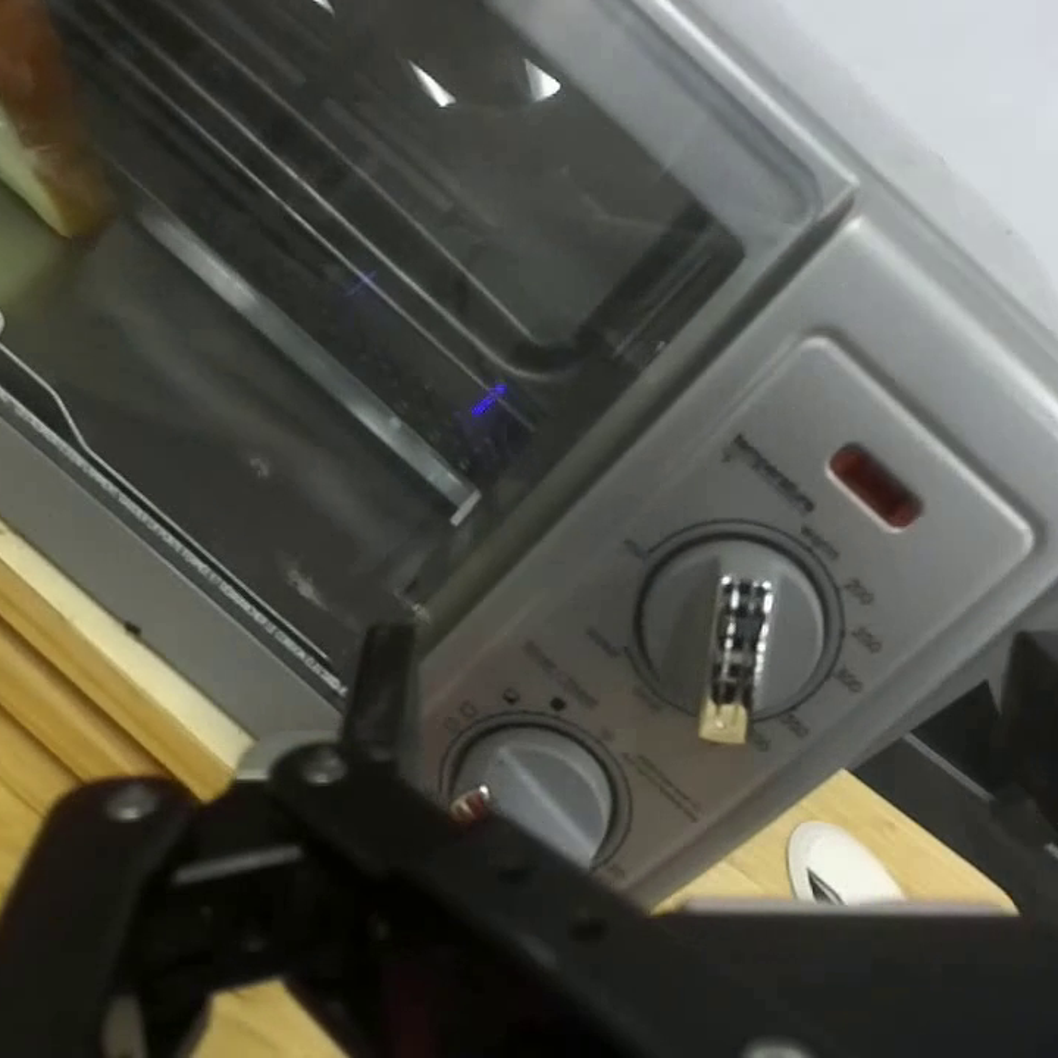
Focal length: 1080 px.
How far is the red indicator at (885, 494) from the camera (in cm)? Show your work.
True span ≈ 2.0 cm
Opposite edges: (836, 452), (915, 521)
Span in the image = √((915 - 836)² + (521 - 452)²) = 105 px
Distance = focal length × true span / span in the image = 1080 × 2.0 / 105 = 20.6 cm
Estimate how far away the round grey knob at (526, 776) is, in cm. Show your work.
True span ≈ 3.4 cm
Opposite edges: (469, 747), (610, 819)
Span in the image = √((610 - 469)² + (819 - 747)²) = 158 px
Distance = focal length × true span / span in the image = 1080 × 3.4 / 158 = 23.2 cm
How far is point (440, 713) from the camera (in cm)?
23.6
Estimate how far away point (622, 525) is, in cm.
21.6
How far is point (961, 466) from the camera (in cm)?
20.5
